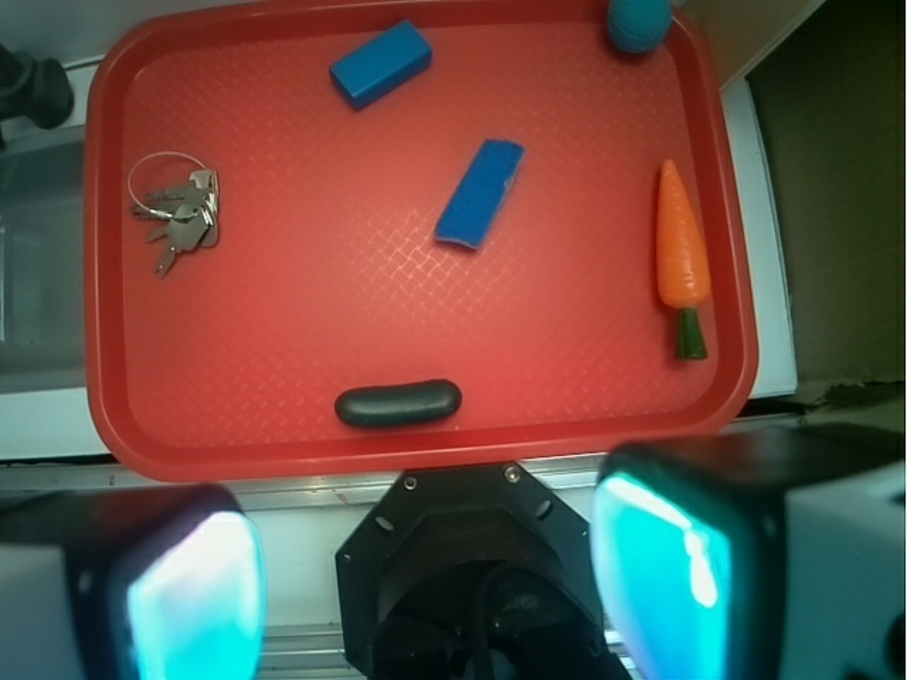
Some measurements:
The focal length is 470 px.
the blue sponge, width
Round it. Approx. 1 inch
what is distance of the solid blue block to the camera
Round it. Approx. 11 inches
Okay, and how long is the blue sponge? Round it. Approx. 3 inches
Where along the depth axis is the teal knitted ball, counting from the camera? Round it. Approx. 11 inches
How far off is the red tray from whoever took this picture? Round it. Approx. 11 inches
